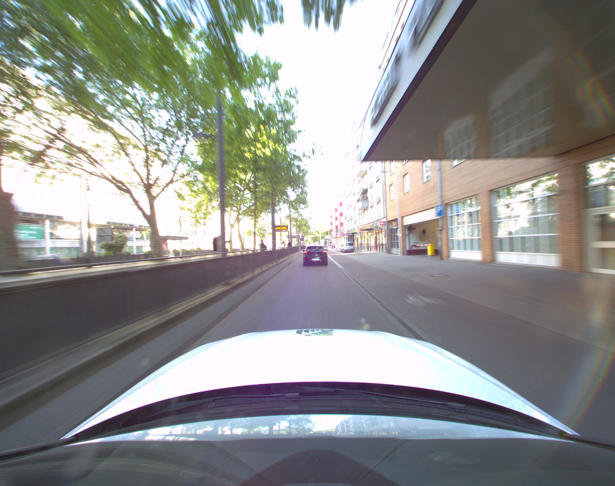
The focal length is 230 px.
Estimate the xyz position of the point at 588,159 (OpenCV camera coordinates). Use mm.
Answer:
(9270, -2720, 7709)

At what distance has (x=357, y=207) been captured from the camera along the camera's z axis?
39567mm

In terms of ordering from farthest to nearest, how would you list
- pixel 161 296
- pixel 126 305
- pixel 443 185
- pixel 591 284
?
pixel 443 185
pixel 591 284
pixel 161 296
pixel 126 305

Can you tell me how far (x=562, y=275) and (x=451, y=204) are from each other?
344 inches

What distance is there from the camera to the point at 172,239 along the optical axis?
2502 cm

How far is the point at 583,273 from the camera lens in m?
7.98

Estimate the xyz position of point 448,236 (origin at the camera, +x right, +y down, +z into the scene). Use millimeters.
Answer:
(9385, -339, 15822)

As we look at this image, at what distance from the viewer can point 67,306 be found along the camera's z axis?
2.38m

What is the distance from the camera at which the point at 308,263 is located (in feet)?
49.2

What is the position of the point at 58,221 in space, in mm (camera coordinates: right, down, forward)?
(-40455, -3129, 36719)

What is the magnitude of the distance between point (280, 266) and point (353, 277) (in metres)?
5.92

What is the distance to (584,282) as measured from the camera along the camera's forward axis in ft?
21.5

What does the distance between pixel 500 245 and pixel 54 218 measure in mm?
53896

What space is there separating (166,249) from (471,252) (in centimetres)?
2938

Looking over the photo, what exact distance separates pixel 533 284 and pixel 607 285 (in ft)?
4.92

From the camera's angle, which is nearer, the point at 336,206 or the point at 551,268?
the point at 551,268

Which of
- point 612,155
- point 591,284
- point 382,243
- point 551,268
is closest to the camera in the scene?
point 591,284

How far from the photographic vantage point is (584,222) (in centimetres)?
805

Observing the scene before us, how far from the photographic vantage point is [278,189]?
10974mm

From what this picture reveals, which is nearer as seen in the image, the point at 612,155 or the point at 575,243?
the point at 612,155

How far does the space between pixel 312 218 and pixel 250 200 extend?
11968mm

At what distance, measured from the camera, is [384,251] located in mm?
28530

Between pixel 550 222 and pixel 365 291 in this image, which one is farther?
pixel 550 222
